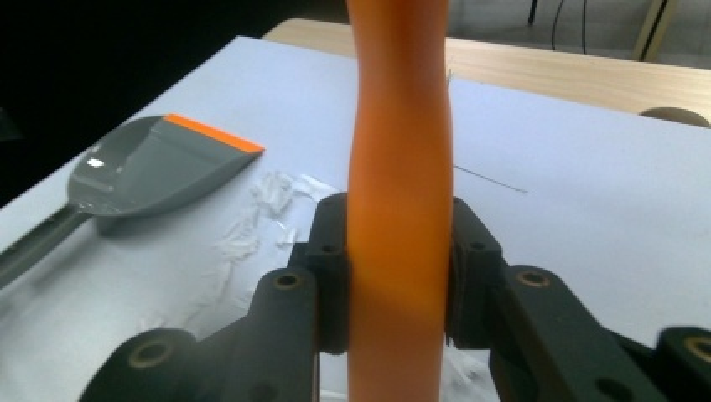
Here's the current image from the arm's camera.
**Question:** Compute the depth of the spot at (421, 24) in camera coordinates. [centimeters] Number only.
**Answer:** 7.2

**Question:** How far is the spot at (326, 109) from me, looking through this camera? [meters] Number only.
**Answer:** 0.386

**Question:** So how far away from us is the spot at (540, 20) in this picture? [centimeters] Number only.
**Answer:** 152.0

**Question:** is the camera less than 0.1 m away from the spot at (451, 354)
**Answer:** No

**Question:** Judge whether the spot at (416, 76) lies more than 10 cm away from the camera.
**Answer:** No

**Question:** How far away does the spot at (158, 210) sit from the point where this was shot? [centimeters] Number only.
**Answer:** 32.7

